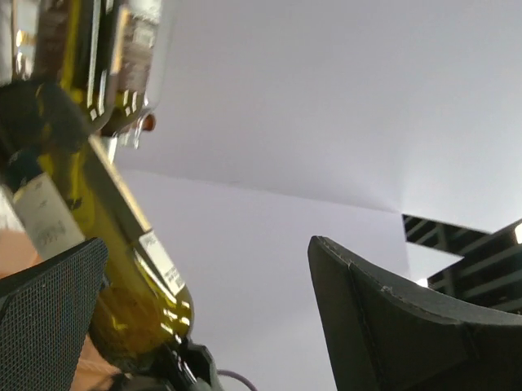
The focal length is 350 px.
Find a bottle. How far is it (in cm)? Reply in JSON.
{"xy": [36, 142], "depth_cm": 22.6}
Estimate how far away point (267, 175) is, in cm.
104.0
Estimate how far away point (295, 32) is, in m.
0.639
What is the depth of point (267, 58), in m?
0.697
